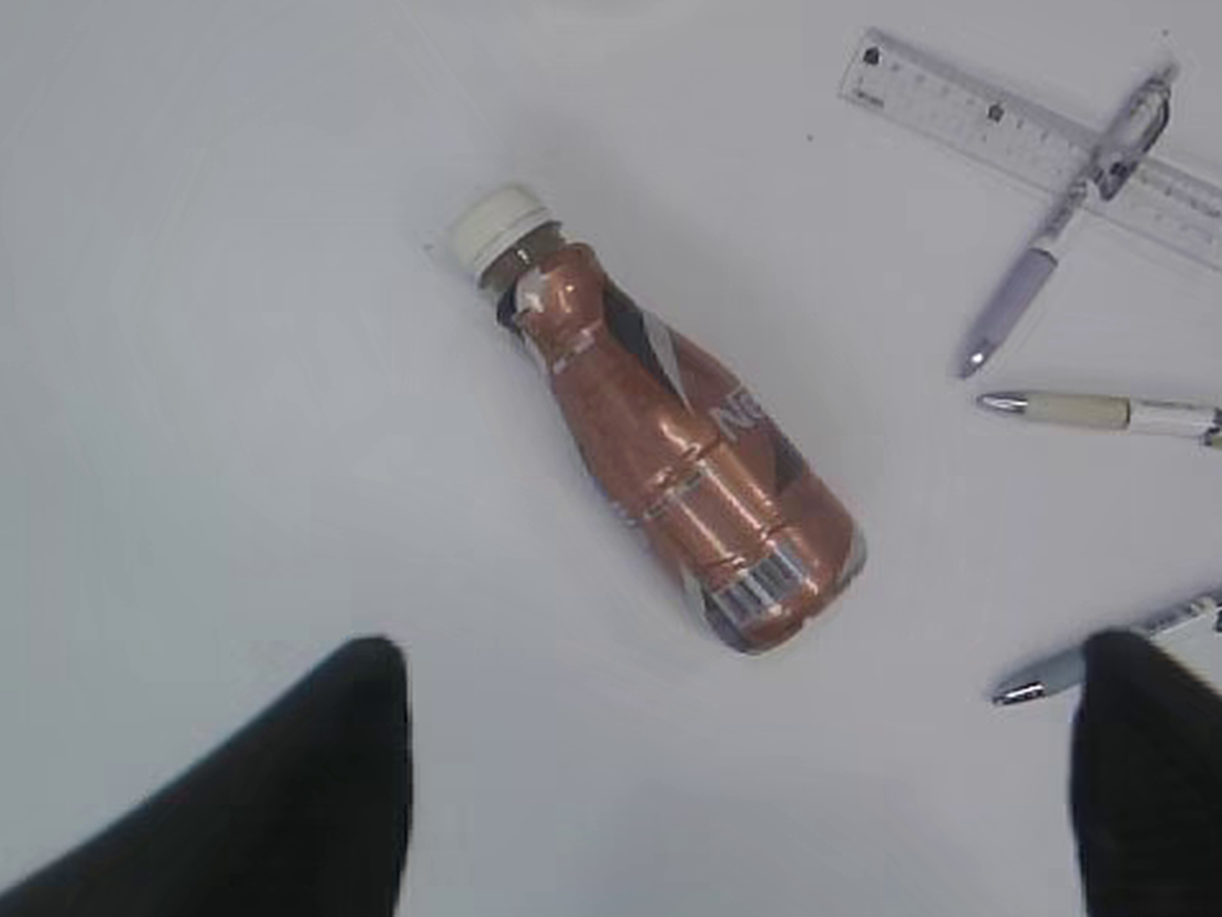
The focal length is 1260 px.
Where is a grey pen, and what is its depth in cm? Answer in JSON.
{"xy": [1138, 126], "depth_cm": 47.2}
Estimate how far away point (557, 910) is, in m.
0.41
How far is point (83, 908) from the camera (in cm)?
7.5
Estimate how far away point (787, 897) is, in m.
0.42
